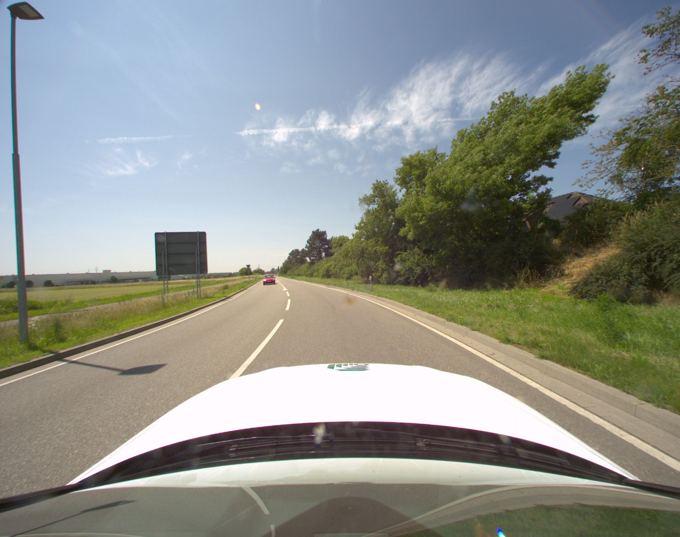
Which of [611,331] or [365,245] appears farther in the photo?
[365,245]

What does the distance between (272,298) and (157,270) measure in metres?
9.08

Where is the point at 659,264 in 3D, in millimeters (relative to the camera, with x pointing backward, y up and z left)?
(-7595, 68, -9393)

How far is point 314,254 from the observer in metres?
67.1

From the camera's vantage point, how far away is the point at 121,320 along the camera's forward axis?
865cm

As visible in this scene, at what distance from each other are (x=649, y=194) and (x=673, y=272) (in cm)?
960

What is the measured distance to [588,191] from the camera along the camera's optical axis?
945 cm

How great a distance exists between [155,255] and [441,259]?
1956cm

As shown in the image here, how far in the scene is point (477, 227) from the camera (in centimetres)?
1632

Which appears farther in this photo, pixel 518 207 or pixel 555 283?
pixel 518 207

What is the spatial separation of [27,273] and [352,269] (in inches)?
1186

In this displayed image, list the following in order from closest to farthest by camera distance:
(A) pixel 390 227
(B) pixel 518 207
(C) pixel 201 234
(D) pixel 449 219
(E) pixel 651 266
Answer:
(E) pixel 651 266
(B) pixel 518 207
(D) pixel 449 219
(C) pixel 201 234
(A) pixel 390 227

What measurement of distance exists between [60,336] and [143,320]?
2.74 m

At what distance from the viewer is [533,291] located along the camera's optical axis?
1053cm

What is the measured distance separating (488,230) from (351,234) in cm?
1586

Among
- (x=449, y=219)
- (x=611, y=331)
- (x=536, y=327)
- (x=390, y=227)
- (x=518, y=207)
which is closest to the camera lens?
(x=611, y=331)

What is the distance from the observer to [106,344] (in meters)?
6.48

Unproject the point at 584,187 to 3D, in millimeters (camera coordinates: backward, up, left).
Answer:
(-9607, 2977, -9041)

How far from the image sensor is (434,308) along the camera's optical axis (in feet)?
27.1

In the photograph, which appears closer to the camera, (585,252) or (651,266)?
(651,266)

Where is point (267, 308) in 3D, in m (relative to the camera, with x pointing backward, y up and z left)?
(-11.21, -1.80, 3.41)

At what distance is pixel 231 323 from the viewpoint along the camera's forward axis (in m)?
8.24

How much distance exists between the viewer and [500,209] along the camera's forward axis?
13.0 m
